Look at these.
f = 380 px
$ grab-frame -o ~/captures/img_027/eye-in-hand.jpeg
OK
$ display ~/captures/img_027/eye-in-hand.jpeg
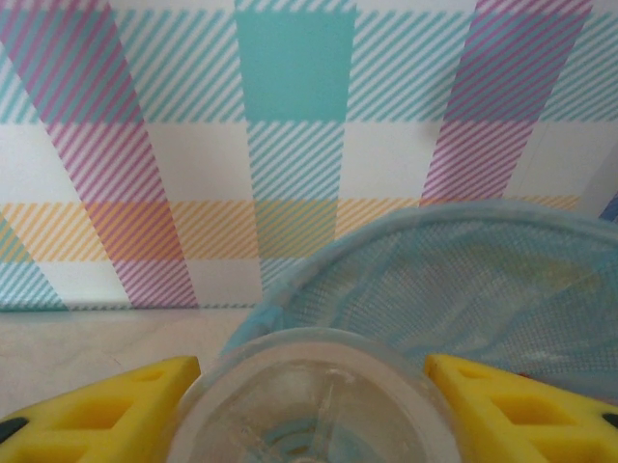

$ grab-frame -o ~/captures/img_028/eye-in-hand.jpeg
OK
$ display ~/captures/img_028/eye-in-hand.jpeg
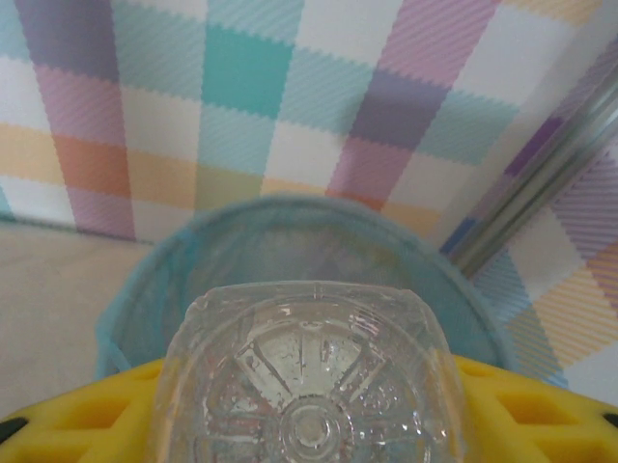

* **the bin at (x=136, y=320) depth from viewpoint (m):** 0.218
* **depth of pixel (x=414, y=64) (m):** 0.391
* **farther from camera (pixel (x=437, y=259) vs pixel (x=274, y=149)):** pixel (x=274, y=149)
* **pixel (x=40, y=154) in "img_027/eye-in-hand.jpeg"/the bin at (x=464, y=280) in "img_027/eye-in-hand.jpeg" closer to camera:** bin at (x=464, y=280) in "img_027/eye-in-hand.jpeg"
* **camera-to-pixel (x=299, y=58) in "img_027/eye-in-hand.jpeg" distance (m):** 0.295
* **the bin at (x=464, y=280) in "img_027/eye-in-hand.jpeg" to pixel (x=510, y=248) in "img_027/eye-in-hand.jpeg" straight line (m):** 0.033
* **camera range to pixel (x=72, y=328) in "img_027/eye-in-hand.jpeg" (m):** 0.466
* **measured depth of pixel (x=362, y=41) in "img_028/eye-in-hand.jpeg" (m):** 0.374
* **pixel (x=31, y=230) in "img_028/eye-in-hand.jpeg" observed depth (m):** 0.554
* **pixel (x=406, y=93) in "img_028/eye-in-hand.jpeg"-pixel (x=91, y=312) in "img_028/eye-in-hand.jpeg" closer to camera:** pixel (x=406, y=93) in "img_028/eye-in-hand.jpeg"
